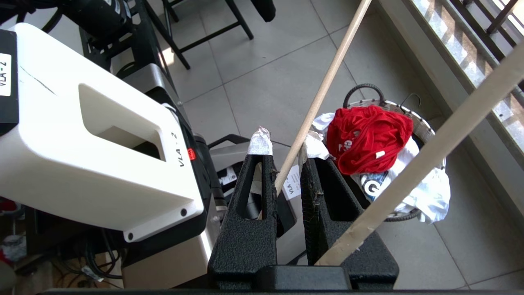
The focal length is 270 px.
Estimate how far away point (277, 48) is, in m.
1.482
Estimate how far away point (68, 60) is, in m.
0.283
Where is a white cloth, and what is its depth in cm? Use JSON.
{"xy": [428, 198], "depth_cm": 73.6}
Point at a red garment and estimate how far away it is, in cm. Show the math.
Pixel: (370, 131)
Endpoints: (367, 107), (372, 172)
Apparent size = sqrt((372 - 367)^2 + (172 - 107)^2) = 65 px
Actual size ≈ 19.9 cm
Distance = focal length * actual size / apparent size = 270 * 19.9 / 65 = 82.7 cm
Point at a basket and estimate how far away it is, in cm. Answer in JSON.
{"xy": [423, 131], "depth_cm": 83.8}
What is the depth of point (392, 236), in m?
1.078
